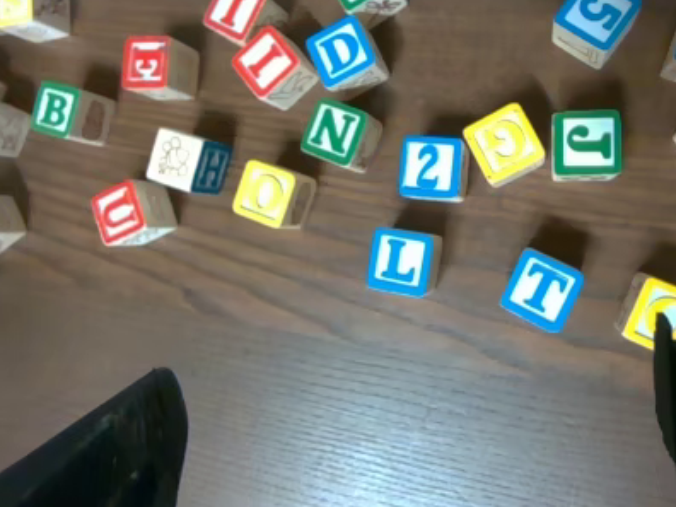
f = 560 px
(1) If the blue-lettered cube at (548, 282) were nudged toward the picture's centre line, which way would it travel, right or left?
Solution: left
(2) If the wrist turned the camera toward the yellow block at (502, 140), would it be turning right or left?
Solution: right
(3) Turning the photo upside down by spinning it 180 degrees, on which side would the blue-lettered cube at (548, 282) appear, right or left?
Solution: left
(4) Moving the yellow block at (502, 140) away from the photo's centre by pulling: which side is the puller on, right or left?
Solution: right
